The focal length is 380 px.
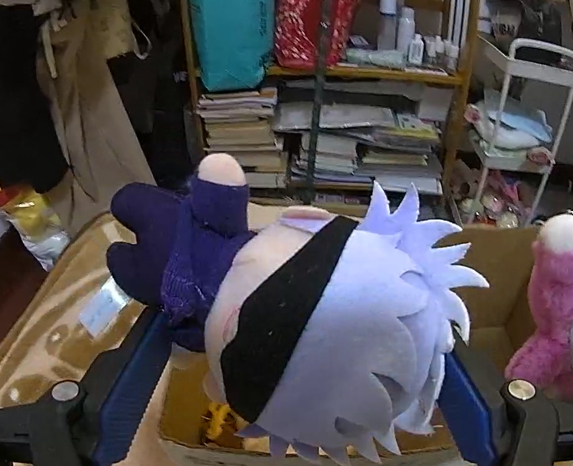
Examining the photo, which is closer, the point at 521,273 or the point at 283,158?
the point at 521,273

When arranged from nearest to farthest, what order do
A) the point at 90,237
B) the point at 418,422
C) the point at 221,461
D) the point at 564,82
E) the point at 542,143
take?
the point at 418,422 → the point at 221,461 → the point at 90,237 → the point at 564,82 → the point at 542,143

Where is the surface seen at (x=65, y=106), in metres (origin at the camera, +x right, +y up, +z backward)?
(-0.528, 0.292, -0.763)

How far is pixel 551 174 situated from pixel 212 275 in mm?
1500

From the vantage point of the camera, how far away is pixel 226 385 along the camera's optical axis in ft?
0.297

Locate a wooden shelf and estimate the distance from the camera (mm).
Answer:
(331,72), 837 mm

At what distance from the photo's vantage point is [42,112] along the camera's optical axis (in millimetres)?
716

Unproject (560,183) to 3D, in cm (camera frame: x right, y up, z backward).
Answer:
(103.4, 17.0, -116.8)

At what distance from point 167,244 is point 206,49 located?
81.6 centimetres

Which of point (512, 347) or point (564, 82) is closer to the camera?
point (512, 347)

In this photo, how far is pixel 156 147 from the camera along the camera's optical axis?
3.299 ft

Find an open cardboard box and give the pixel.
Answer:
[490, 277]

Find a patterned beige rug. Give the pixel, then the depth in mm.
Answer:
[49, 303], 354 mm

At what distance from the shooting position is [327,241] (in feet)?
0.301

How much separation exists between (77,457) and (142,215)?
6.9 centimetres

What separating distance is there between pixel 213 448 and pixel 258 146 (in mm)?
898

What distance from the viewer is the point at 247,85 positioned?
85.3 cm

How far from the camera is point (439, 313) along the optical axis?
0.290 feet

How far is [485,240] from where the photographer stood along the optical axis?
240mm

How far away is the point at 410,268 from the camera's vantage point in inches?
3.55
